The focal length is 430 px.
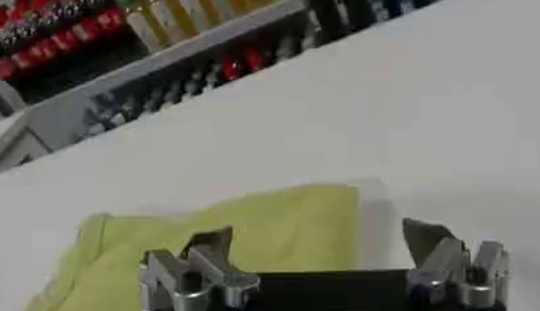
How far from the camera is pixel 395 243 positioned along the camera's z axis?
26.2 cm

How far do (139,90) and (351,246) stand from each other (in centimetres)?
122.8

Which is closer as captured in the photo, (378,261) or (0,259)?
(378,261)

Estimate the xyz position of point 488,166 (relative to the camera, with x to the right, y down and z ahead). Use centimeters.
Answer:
(14.4, 0.7, 27.2)

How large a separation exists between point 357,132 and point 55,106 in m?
1.09

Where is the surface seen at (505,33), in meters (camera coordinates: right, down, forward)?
(0.217, -0.113, 0.377)

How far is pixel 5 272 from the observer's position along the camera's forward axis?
46.1 centimetres

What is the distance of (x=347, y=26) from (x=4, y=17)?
913mm

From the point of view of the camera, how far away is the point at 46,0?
1107 millimetres

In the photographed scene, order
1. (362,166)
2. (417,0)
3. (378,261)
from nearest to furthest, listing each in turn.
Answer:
(378,261) → (362,166) → (417,0)

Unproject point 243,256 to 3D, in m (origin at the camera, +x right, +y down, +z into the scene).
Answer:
(-0.018, 0.072, 0.316)

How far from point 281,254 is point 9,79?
1201mm

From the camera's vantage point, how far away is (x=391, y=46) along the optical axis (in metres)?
0.45

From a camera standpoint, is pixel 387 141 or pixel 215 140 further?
pixel 215 140

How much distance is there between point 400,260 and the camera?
25.1 centimetres

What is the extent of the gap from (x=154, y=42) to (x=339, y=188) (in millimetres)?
911

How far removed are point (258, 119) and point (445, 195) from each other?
0.24 meters

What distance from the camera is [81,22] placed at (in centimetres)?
110.8

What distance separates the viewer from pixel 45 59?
3.852 feet

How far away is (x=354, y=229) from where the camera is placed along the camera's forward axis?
28.6cm

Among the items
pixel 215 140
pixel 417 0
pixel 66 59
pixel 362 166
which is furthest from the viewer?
pixel 66 59

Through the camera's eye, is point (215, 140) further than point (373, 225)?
Yes

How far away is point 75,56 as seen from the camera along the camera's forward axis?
117.2 cm
